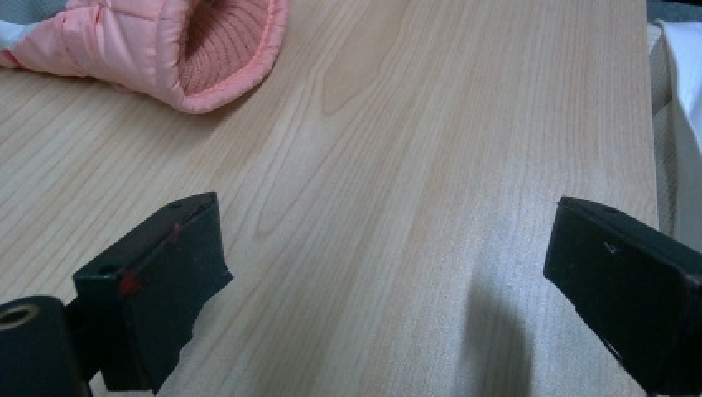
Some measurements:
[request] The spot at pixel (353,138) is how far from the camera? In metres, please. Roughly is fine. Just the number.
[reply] 0.14
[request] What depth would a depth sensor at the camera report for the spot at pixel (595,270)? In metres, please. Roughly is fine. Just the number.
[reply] 0.07
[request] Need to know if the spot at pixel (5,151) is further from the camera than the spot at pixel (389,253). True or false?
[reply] True
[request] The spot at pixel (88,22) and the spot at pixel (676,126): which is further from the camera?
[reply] spot at pixel (676,126)
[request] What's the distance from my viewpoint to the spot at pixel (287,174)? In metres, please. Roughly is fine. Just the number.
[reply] 0.14
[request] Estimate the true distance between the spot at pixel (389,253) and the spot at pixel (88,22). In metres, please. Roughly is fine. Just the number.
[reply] 0.14
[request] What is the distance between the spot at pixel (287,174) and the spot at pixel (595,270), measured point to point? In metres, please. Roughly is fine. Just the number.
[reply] 0.10
